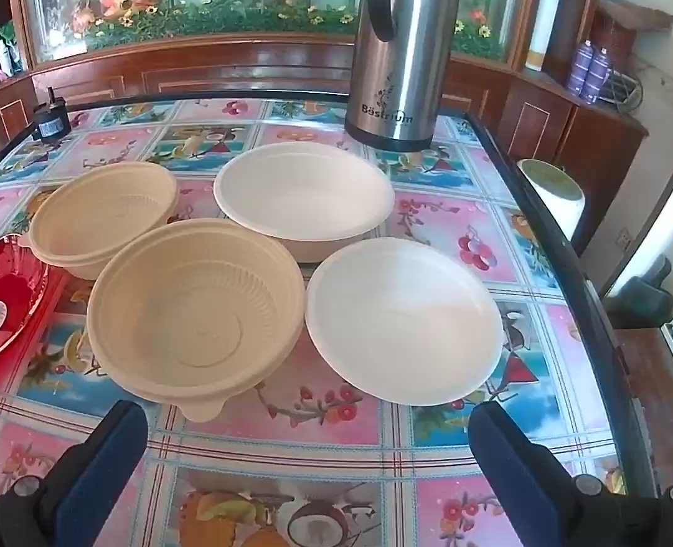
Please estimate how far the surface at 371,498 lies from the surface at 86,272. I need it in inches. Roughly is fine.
10
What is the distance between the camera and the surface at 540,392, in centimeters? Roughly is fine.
25
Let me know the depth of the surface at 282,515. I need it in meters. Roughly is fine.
0.18
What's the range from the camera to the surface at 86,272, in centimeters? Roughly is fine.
25
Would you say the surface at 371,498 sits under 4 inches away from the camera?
No
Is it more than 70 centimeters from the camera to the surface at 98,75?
Yes
